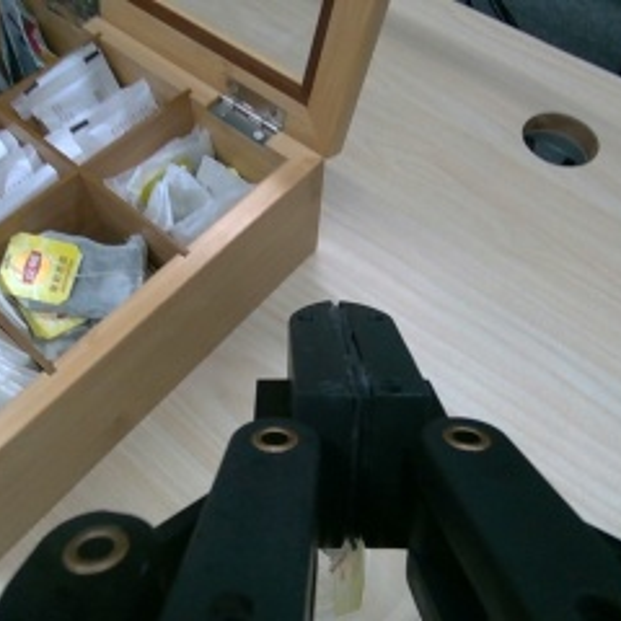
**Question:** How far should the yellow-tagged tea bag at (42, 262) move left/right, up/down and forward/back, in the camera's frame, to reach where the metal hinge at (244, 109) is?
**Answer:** right: 86 millimetres / up: 78 millimetres / forward: 31 millimetres

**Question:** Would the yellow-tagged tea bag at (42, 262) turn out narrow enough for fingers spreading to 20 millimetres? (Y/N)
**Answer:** N

